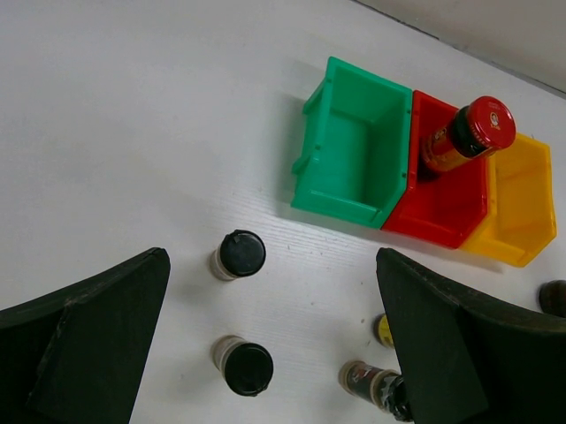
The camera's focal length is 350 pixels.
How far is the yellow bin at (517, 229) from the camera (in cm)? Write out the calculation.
True span ≈ 18.2 cm
Opposite edges: (502, 261), (539, 142)
Span in the image = √((539 − 502)² + (261 − 142)²) = 125 px
Distance from the camera = focal length × true span / span in the image = 350 × 18.2 / 125 = 51.0 cm
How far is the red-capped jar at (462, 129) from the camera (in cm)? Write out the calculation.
True span ≈ 5.6 cm
Opposite edges: (456, 113), (474, 157)
Span in the image = √((474 − 456)² + (157 − 113)²) = 48 px
Distance from the camera = focal length × true span / span in the image = 350 × 5.6 / 48 = 40.8 cm
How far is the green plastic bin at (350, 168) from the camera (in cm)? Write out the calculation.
True span ≈ 18.0 cm
Opposite edges: (341, 218), (368, 73)
Span in the image = √((368 − 341)² + (218 − 73)²) = 147 px
Distance from the camera = focal length × true span / span in the image = 350 × 18.0 / 147 = 42.9 cm
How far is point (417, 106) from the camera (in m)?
0.432
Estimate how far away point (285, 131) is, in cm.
45.8
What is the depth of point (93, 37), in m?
0.406
